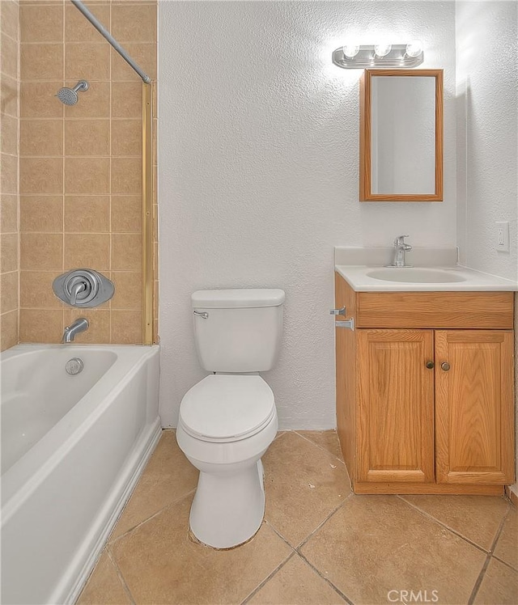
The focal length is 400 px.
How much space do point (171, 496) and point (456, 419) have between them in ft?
3.74

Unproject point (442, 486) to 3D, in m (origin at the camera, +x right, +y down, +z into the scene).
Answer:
(0.71, 0.72, 1.58)

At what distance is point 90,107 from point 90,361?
3.97 ft

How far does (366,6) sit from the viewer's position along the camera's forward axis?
195 centimetres

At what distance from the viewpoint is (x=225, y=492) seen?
4.56 feet

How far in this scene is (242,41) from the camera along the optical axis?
1.96 meters

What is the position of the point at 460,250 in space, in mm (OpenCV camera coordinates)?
(992, -257, 1994)

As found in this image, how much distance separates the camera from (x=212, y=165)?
2.00 m

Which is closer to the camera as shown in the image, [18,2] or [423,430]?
[423,430]

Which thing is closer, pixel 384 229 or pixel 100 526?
pixel 100 526

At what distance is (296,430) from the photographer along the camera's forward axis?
6.95 feet

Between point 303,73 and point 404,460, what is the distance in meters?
1.80

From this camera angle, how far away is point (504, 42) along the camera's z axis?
5.14 feet

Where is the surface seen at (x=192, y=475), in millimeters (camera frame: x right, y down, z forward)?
(-285, 741, 1726)

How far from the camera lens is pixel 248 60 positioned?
1.97 metres

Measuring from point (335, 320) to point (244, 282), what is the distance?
0.50 m

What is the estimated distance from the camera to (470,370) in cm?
151

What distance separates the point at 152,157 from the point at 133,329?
861 mm

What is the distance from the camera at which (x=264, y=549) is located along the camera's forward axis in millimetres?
1334

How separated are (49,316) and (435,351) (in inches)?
70.4

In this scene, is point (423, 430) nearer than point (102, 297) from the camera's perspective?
Yes
